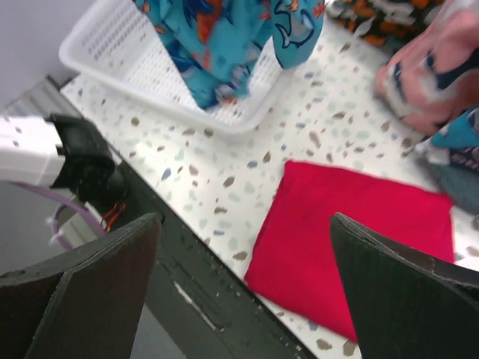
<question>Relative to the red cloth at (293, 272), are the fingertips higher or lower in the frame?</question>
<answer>higher</answer>
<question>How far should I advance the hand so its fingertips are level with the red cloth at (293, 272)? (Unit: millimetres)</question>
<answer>70 mm</answer>
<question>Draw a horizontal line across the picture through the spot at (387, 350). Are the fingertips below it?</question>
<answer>no</answer>
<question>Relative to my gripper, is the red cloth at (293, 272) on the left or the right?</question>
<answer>right</answer>
